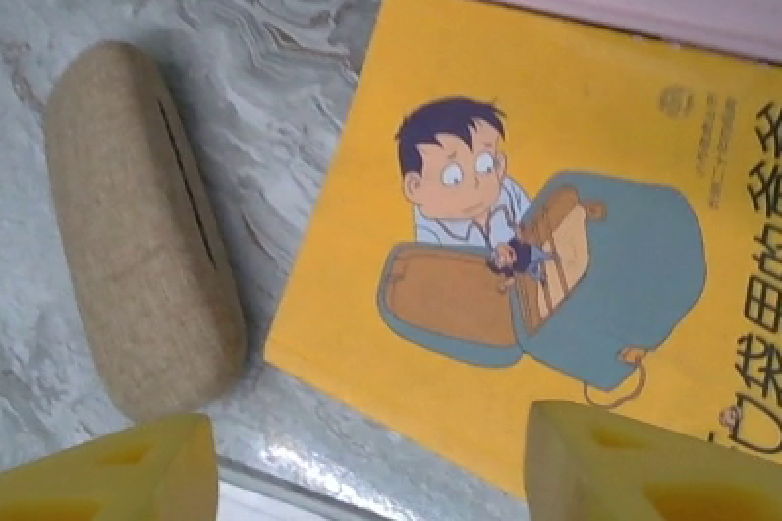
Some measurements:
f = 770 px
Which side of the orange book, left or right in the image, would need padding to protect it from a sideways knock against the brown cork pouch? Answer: Left.
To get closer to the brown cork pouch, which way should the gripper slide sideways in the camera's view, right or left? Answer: Left.
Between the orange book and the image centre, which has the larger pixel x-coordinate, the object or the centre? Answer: The object.
